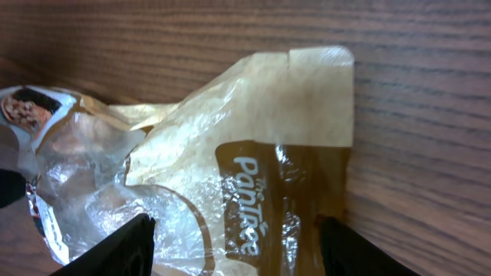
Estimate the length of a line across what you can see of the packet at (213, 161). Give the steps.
Real size: about 19.3 cm
Endpoints: (37, 161), (347, 161)
Size in pixels = 347 - 37 = 310 px
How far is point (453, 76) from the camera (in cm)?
11.3
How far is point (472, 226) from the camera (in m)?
0.116
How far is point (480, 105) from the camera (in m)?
0.111
